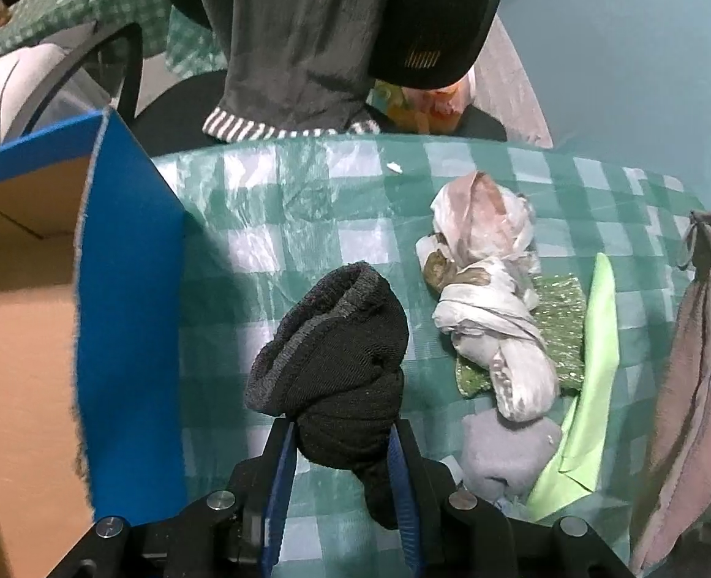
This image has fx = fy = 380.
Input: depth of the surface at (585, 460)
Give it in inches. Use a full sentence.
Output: From the lens, the surface at (585, 460) is about 8.2 inches away.
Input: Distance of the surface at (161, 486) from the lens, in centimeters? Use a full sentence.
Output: The distance from the camera to the surface at (161, 486) is 14.8 centimeters.
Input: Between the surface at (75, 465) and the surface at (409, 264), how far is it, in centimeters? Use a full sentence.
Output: Taking depth into account, the surface at (409, 264) and the surface at (75, 465) are 26.2 centimeters apart.
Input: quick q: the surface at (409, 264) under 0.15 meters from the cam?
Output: No
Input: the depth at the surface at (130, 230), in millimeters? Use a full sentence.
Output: From where the picture was taken, the surface at (130, 230) is about 144 millimeters away.
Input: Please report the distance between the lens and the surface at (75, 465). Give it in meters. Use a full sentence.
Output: From the lens, the surface at (75, 465) is about 0.179 meters away.
